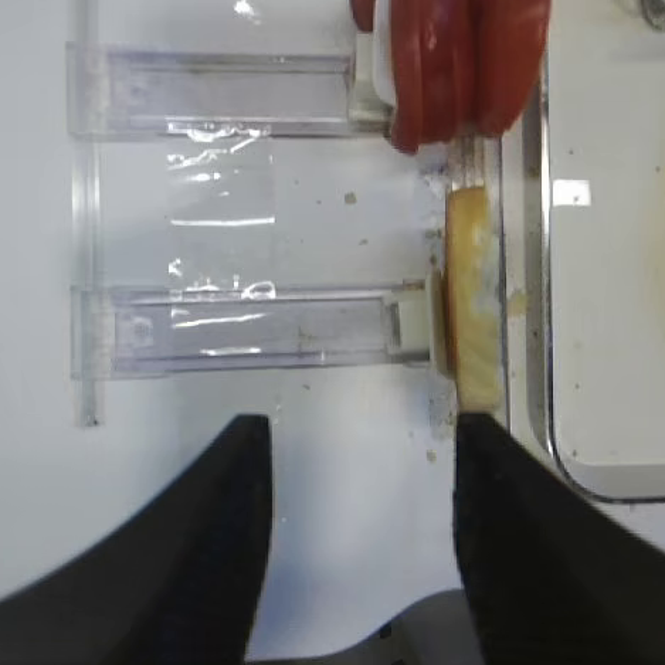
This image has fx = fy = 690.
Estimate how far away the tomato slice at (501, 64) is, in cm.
26.0
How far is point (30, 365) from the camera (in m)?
0.297
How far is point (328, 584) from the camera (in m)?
0.306
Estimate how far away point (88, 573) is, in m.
0.070
